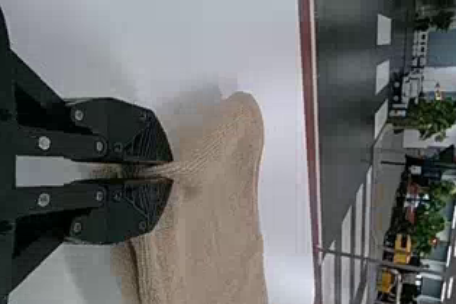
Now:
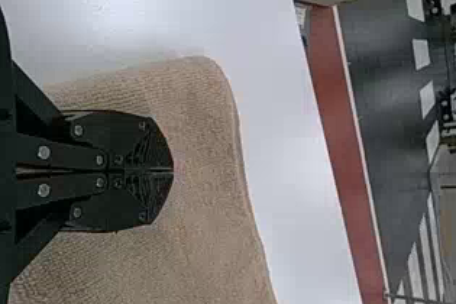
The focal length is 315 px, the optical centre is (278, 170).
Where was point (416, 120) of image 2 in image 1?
[368, 95]
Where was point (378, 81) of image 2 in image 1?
[341, 45]
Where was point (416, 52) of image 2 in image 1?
[379, 28]
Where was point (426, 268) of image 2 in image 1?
[356, 230]
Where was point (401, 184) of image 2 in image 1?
[346, 151]
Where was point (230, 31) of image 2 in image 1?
out of view
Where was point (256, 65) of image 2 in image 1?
out of view
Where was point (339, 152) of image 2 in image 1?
hidden
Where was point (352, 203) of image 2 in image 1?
hidden
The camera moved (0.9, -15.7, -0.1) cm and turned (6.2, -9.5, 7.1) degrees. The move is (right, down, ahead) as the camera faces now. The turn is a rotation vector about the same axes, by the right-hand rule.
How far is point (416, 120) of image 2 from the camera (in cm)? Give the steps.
Match in image 1: (368, 95)
Lens distortion: small
With the camera's turn undone = (368, 95) rotated by (-6.2, 9.5, -7.1) degrees = (416, 113)
Shift in y = 113 - 120 = -7 px, too small to triangulate
Estimated depth ~ 551.9 cm
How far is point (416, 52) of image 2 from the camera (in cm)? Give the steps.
Match in image 1: (379, 28)
Lens distortion: small
With the camera's turn undone = (379, 28) rotated by (-6.2, 9.5, -7.1) degrees = (417, 45)
Shift in y = 45 - 52 = -7 px, too small to triangulate
Estimated depth ~ 596.3 cm
